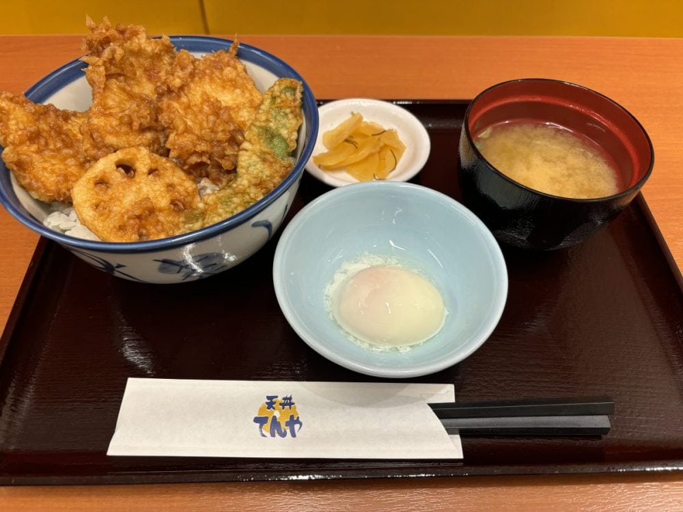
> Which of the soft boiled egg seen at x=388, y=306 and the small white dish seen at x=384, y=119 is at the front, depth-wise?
soft boiled egg
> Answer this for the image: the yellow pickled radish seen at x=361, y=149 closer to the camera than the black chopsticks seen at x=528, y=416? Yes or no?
No.
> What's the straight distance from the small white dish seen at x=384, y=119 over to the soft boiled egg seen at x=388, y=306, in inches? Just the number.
6.6
